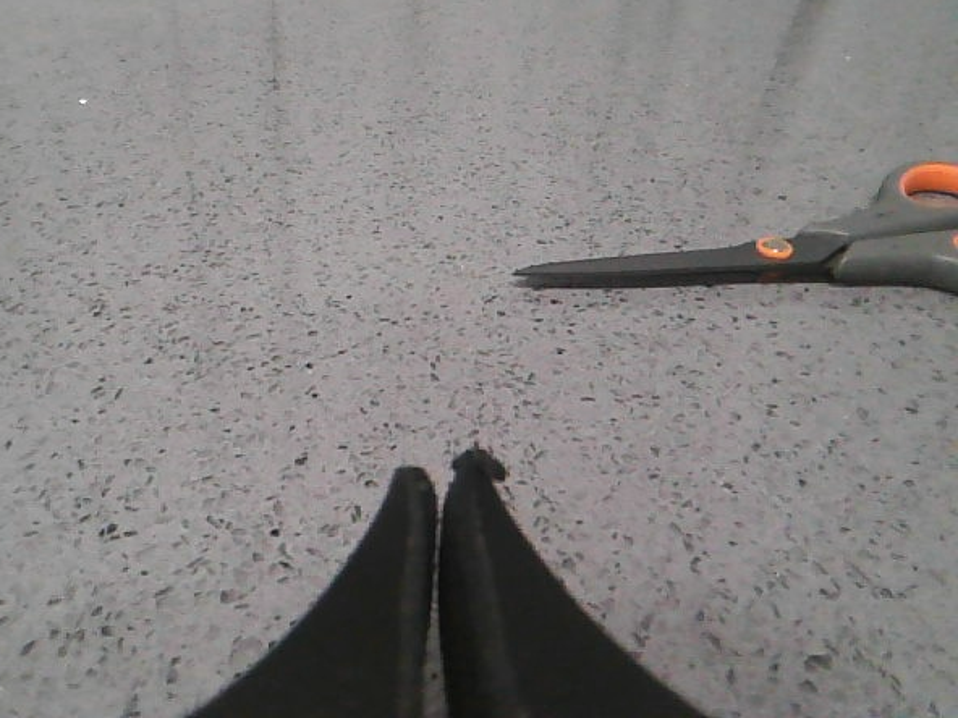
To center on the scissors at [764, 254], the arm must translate right.
